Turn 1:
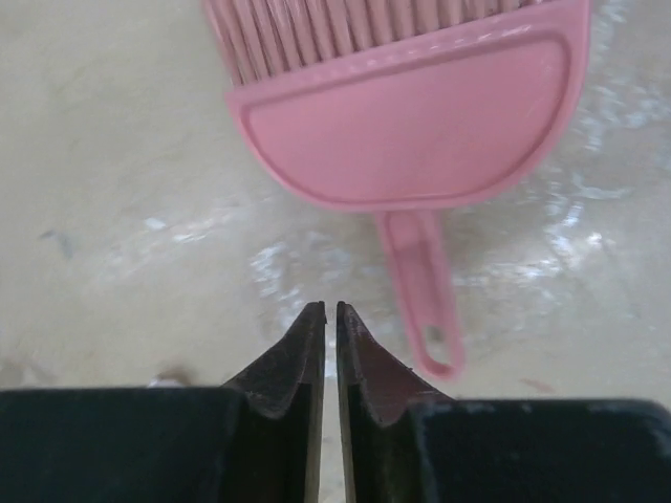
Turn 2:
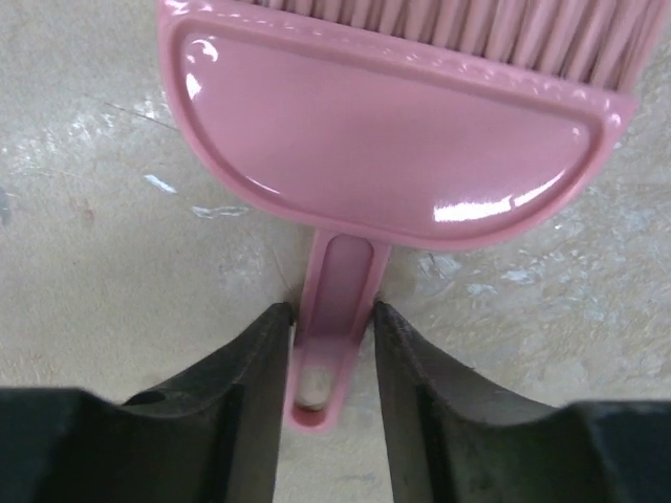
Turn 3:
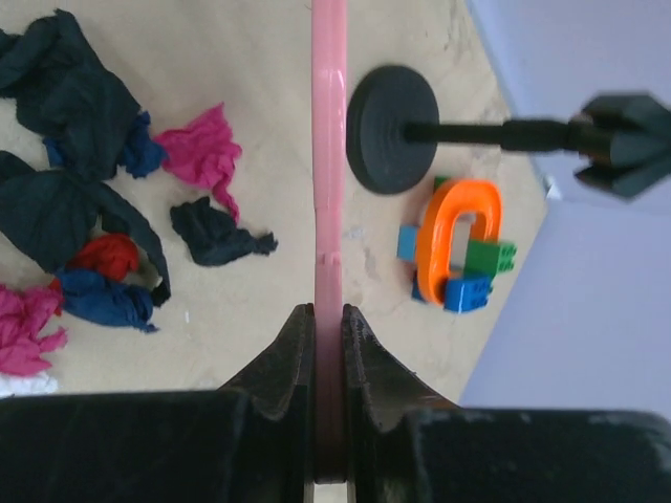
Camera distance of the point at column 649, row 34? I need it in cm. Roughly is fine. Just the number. 40
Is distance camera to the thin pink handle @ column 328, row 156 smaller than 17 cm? yes
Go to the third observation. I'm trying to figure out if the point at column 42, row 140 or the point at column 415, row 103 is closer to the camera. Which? point at column 42, row 140
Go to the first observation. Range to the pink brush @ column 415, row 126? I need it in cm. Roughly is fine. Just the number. 14
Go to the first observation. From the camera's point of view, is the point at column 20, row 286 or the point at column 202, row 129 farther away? point at column 20, row 286
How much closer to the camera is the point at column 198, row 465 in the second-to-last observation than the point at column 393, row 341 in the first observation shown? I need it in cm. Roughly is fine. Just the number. 15
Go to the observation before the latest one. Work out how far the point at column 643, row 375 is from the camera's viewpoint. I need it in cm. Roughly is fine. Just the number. 16
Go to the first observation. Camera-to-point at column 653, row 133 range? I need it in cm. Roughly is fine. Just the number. 17
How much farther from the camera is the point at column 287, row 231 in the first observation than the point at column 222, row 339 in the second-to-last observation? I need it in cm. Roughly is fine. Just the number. 5
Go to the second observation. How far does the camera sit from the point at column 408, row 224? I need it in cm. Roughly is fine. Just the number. 12
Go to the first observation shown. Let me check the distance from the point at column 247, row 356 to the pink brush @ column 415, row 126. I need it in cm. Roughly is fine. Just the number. 14
